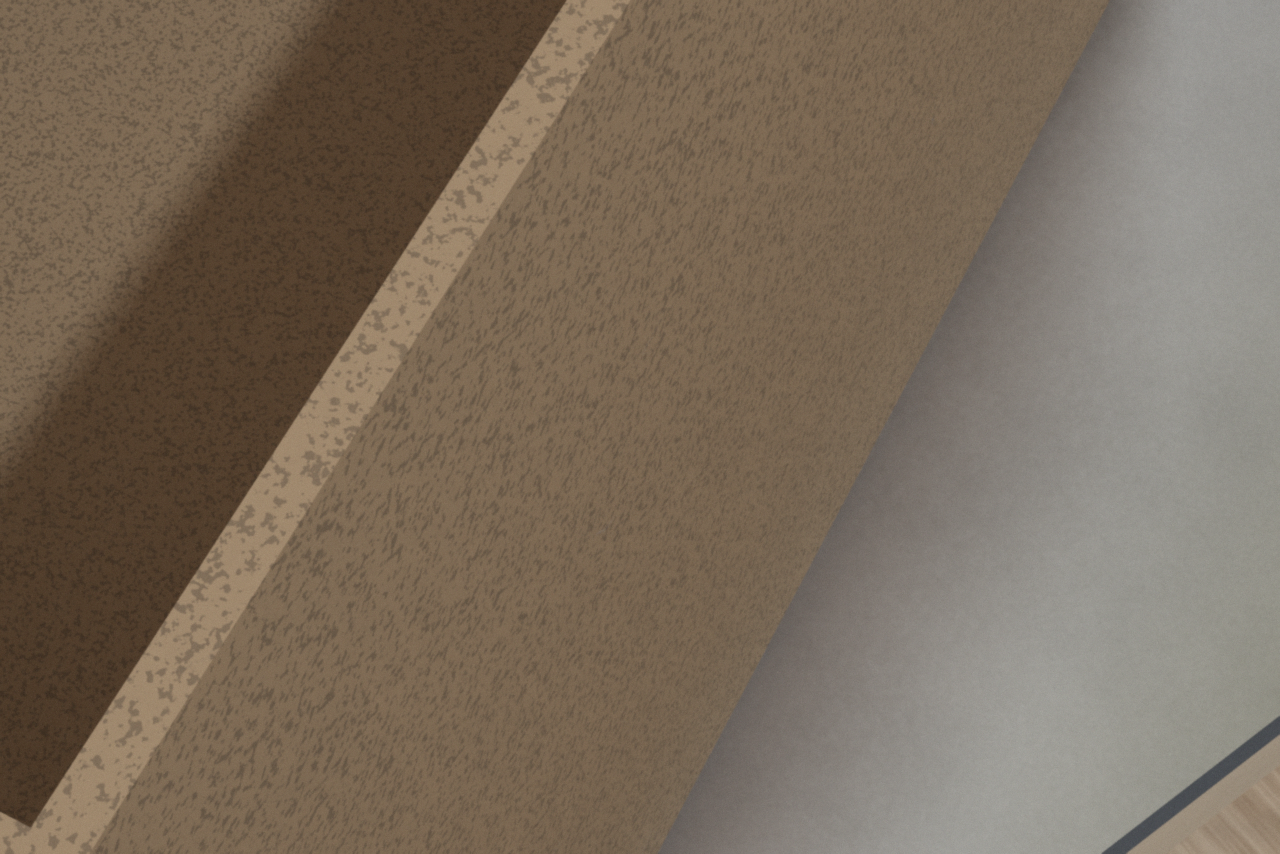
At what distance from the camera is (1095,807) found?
39.9 cm

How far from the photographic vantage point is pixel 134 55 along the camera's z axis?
0.46 metres

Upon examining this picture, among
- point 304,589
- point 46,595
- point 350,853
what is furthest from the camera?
point 46,595

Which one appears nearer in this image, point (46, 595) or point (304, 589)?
point (304, 589)

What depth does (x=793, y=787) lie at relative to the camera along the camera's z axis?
1.313 feet

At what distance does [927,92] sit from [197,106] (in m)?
0.17

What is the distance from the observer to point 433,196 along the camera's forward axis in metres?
0.45

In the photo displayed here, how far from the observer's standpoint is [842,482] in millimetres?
412

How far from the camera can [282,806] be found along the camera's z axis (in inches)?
7.94

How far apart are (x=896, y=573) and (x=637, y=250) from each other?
0.636ft

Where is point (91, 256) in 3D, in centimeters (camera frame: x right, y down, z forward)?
(-9.2, -2.9, 44.0)

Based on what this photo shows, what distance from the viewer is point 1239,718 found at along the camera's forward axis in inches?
15.96

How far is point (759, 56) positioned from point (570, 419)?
39 mm

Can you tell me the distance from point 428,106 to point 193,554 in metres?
0.09

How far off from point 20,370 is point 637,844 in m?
0.13

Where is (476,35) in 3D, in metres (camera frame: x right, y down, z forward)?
(-0.029, -0.069, 0.461)

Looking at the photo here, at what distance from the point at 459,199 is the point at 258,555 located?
0.03m

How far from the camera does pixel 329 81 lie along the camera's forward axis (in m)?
0.46

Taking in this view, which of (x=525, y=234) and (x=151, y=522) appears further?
(x=151, y=522)

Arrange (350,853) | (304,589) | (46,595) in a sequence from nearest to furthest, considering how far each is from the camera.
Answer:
(304,589)
(350,853)
(46,595)

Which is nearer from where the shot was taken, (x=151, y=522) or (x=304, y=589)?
(x=304, y=589)

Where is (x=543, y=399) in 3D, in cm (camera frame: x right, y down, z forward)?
(-0.8, -0.2, 22.3)

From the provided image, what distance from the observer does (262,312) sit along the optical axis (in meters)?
0.43
